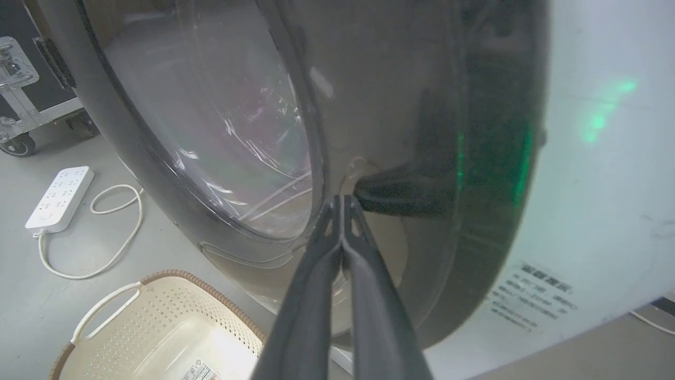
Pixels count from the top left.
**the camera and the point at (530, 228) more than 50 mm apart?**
Yes.

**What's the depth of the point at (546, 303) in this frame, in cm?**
It's 11.7 cm away.

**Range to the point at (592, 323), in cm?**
Maybe 10.8 cm.

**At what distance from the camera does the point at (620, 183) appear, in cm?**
Somewhere near 7.6 cm.

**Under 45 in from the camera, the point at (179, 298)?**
Yes.

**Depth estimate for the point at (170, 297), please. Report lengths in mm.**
Looks like 487 mm.

